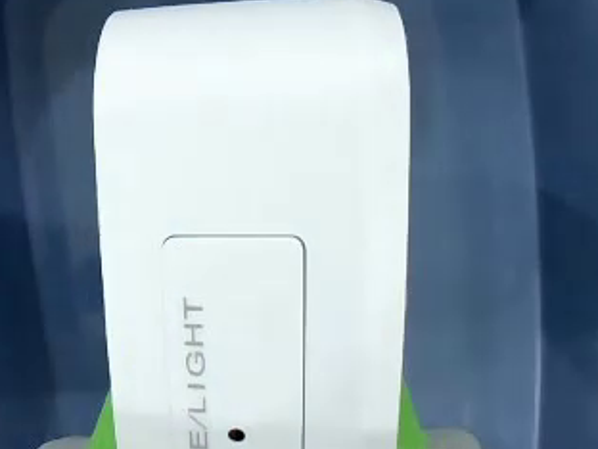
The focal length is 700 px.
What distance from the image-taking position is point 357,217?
0.096m

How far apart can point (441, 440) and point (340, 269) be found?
0.046m

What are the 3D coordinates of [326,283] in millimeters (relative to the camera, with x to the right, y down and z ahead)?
(4, 8, 97)

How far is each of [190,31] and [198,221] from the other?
2.7cm

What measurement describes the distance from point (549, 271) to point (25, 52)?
20.0 cm

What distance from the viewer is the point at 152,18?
0.312 feet

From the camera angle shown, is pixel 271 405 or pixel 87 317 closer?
pixel 271 405

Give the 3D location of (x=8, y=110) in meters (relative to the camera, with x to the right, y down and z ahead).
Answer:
(-0.092, -0.036, 0.206)

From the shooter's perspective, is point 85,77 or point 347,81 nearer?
point 347,81

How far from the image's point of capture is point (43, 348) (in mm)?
217

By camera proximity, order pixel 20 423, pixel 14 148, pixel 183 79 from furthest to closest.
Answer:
pixel 14 148, pixel 20 423, pixel 183 79

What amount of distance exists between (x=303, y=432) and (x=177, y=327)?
0.082 ft

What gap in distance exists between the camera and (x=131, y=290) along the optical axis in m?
0.097

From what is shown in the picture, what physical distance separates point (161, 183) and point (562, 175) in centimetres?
17.8

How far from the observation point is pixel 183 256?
9.6cm

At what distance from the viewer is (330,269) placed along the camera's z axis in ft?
0.318

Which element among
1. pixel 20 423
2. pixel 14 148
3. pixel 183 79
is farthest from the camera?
pixel 14 148

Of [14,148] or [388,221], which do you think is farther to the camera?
[14,148]

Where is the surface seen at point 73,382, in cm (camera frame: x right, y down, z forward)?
(-7.6, 5.5, 22.5)

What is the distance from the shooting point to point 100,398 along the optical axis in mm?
228

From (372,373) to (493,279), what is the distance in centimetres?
16.3

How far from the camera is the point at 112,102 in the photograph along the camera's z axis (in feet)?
0.303

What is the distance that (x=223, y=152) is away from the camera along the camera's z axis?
3.67 inches
